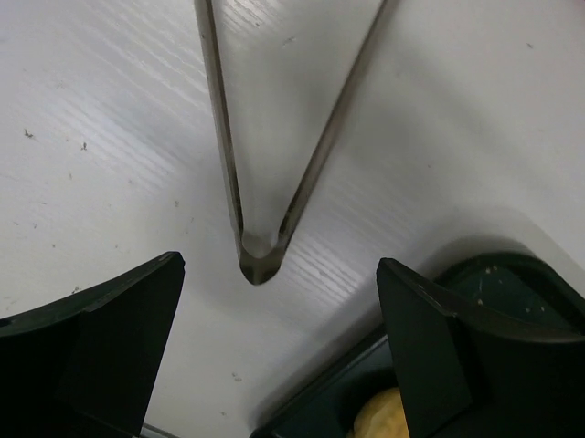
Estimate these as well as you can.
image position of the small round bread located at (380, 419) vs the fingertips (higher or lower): lower
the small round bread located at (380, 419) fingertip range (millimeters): 153
